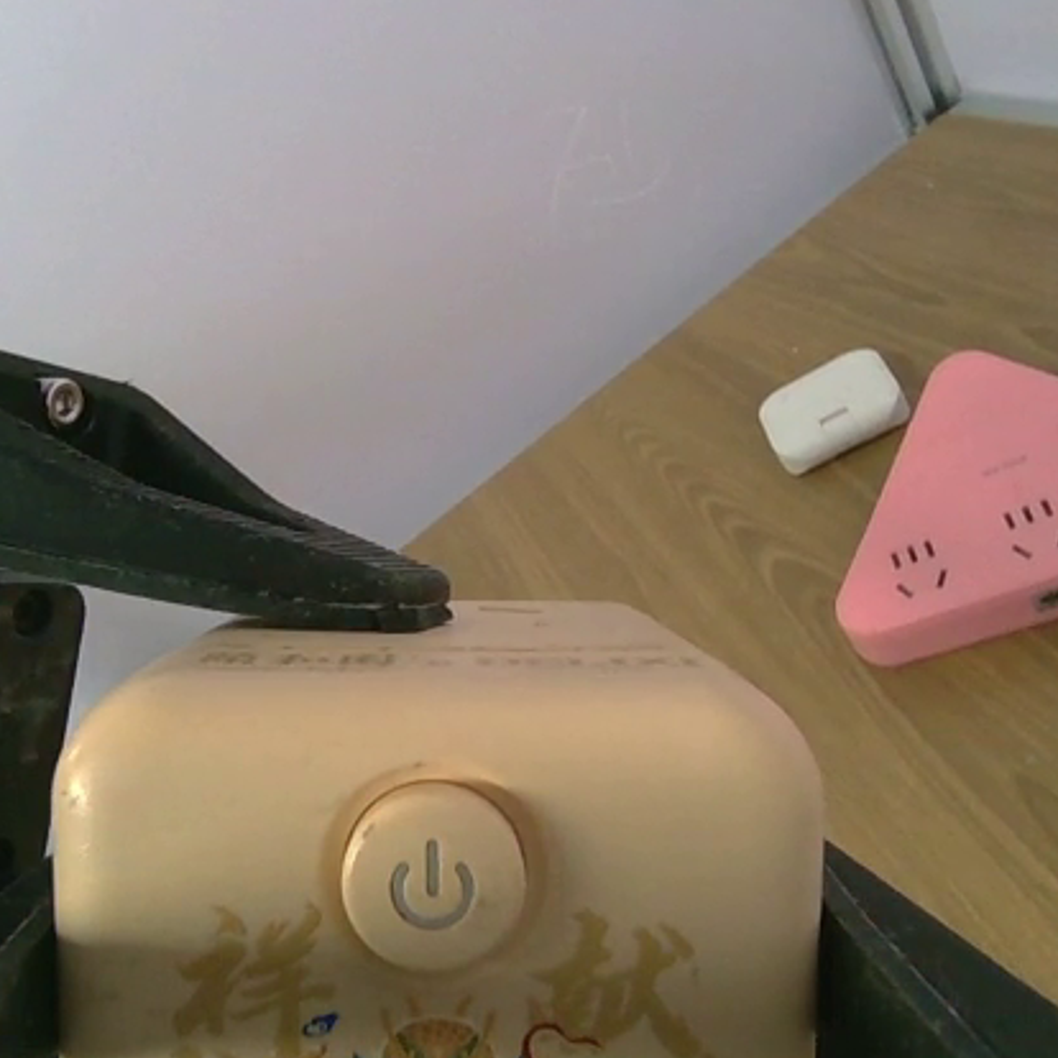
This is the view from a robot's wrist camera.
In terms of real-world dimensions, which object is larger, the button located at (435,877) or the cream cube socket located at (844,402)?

the cream cube socket

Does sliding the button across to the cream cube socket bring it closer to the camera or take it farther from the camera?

farther

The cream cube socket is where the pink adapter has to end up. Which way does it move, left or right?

left

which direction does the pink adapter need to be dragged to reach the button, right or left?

left

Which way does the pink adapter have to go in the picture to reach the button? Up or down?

down

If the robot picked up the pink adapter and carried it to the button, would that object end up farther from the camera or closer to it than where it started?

closer

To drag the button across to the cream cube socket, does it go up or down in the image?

up

